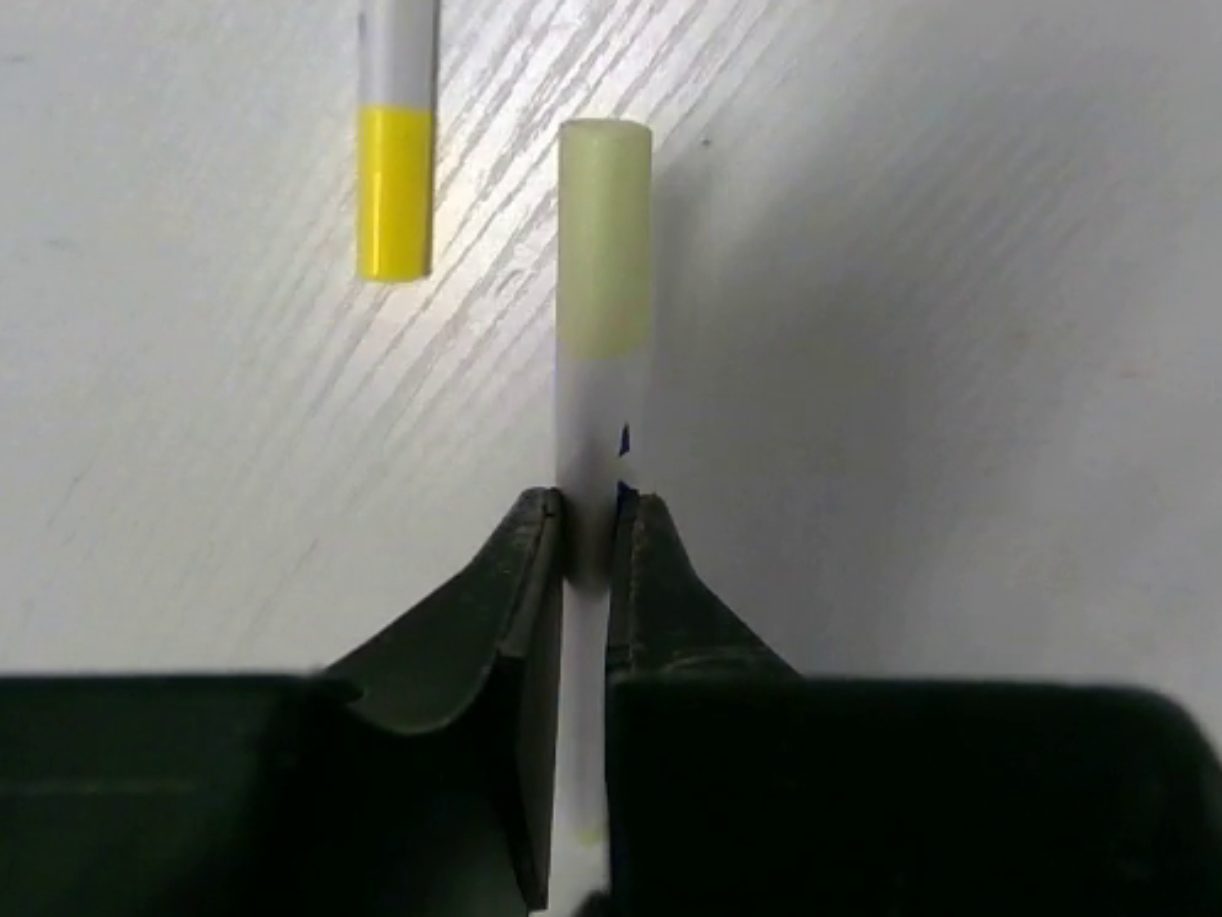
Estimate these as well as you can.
depth to the yellow cap seen at (394, 133) - 169 millimeters
the yellow cap seen at (394, 133) - width - 13 millimeters
est. length of the yellow cap seen at (394, 133) - 31 millimeters
d(the yellow-ended white pen seen at (399, 23), the yellow cap seen at (394, 133)) - 21 millimeters
